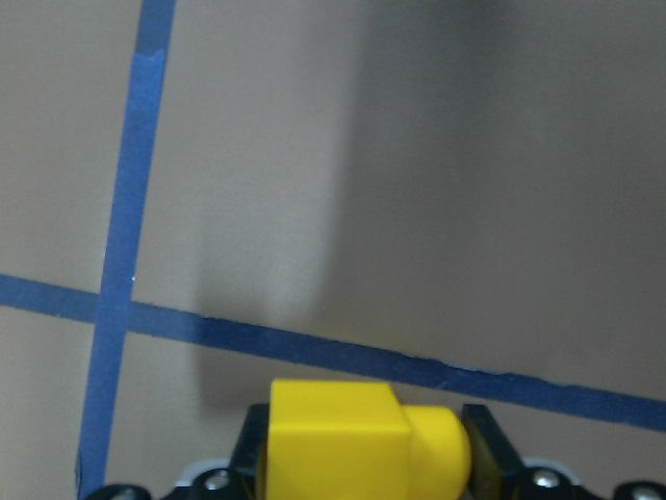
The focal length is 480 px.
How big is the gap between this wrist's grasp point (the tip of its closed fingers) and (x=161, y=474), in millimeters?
73

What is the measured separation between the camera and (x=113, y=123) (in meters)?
0.150

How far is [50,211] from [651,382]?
20.1cm

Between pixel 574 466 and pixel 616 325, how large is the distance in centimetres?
4.9

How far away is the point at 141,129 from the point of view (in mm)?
150

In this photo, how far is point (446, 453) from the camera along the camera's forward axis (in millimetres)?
134

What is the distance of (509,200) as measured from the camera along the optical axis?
0.150 metres

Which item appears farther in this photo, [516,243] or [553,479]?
[516,243]

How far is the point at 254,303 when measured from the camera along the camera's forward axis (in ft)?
0.510

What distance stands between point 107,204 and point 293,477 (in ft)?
0.327

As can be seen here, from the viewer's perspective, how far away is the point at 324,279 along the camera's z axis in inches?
6.07

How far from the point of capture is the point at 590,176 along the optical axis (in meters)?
0.149

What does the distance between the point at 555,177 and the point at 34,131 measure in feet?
0.535

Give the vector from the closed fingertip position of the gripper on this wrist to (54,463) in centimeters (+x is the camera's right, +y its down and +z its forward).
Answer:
(-10.7, 1.4, 0.2)

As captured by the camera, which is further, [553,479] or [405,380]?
[405,380]

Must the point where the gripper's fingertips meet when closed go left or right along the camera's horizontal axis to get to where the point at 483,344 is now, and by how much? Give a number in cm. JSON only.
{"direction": "right", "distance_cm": 3.5}

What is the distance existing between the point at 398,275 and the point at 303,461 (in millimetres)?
62

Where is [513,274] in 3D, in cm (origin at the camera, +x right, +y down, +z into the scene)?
(5.6, 0.7, 15.3)

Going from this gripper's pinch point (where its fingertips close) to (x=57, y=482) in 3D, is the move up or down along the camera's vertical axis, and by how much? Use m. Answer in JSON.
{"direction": "down", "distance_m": 0.021}

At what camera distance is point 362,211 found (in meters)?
0.152

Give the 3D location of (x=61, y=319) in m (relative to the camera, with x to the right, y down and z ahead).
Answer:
(-0.089, 0.022, 0.157)

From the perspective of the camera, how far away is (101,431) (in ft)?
0.528

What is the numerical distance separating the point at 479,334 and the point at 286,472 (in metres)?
0.072

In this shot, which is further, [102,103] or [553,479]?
[102,103]

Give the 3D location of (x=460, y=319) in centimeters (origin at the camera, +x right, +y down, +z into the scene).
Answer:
(4.0, 2.1, 15.4)
